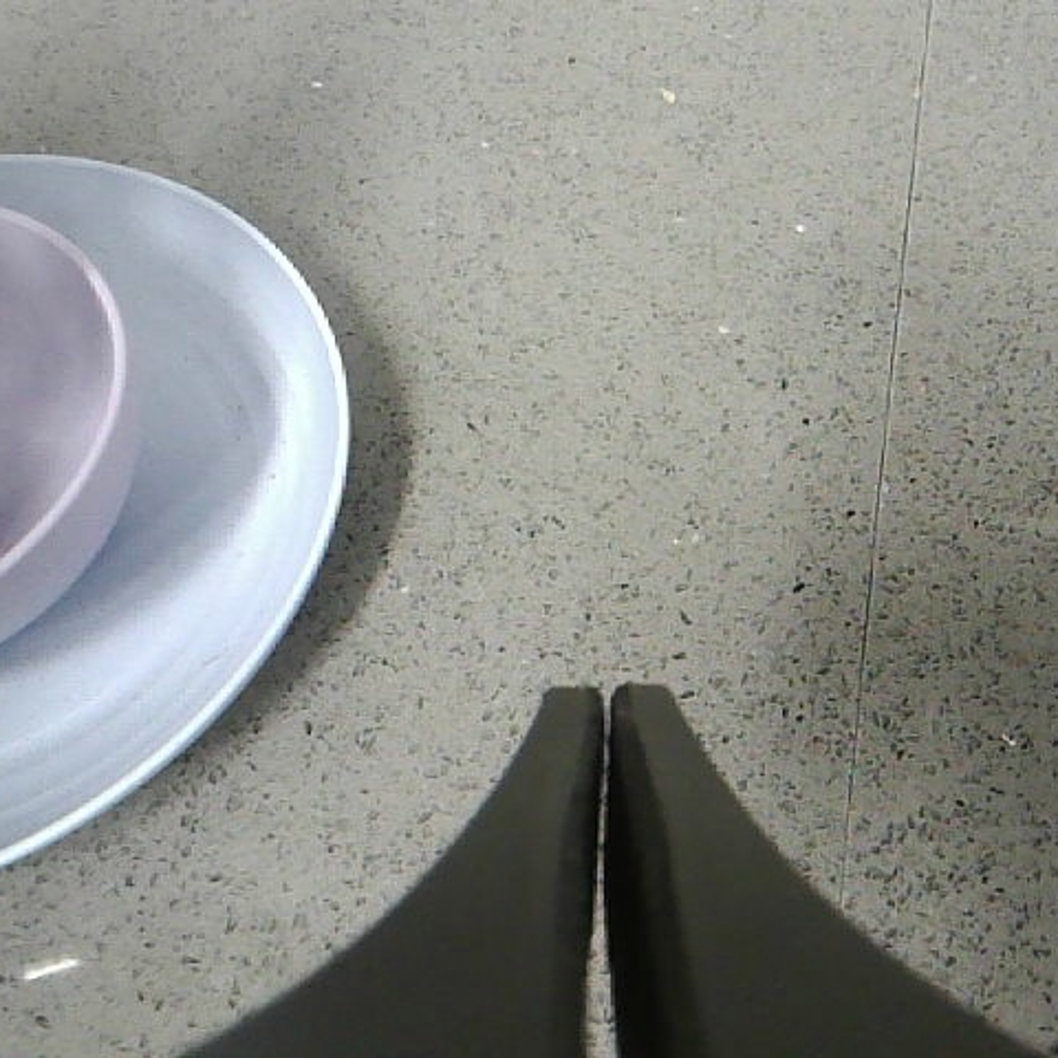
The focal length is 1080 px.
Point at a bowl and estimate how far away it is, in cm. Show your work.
Position in the image: (20, 402)
Endpoints: (22, 217), (22, 627)
Size in pixels = 627 - 217 = 410 px
Physical size ≈ 10.6 cm
Distance = focal length × physical size / size in pixels = 1080 × 10.6 / 410 = 27.9 cm
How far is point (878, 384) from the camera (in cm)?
34.0
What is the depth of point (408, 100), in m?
0.404
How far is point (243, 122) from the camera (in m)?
0.395
